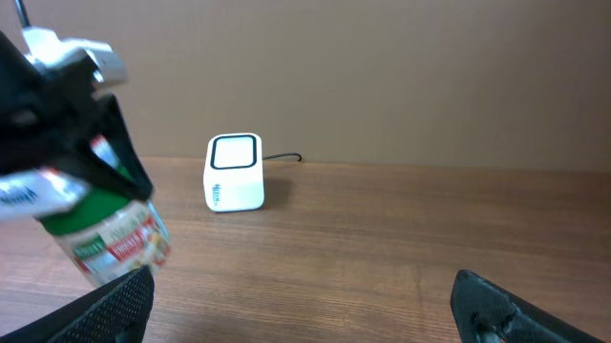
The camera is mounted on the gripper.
How far is it, along the gripper's heading, from the fingertips to the green lid at x=102, y=201, in inches? Answer: Roughly 4.0 inches ahead of the tips.
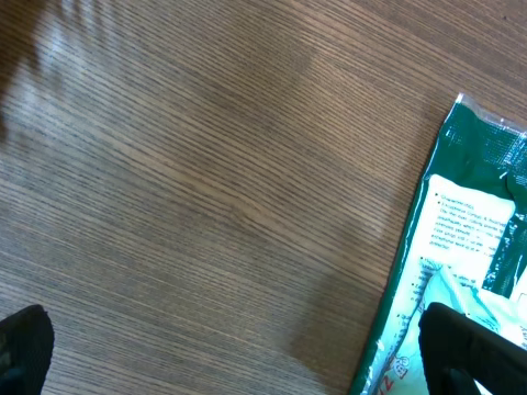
How far is it, along the gripper's heading, from the fingertips to the green package at x=496, y=223, in inches? Answer: Roughly 4.1 inches ahead of the tips.
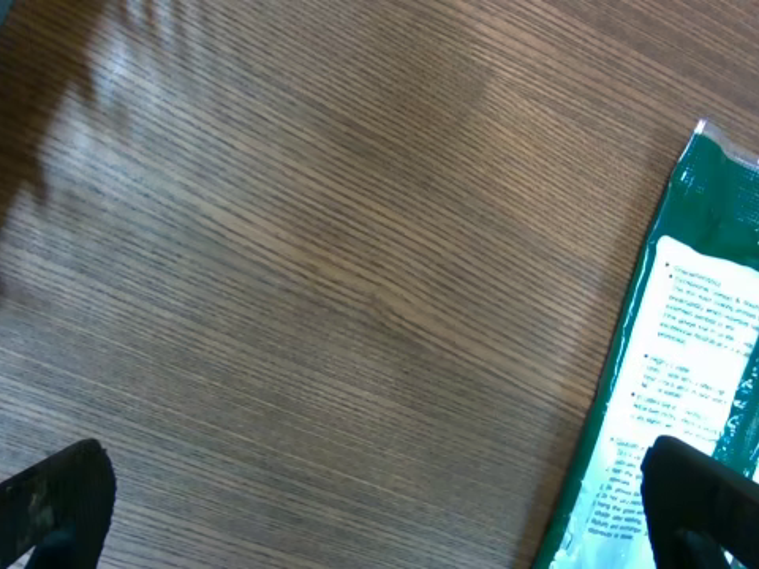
How far is it, along the gripper's heading, from the fingertips to the green package at x=743, y=372, in inches? Answer: Roughly 3.8 inches ahead of the tips.
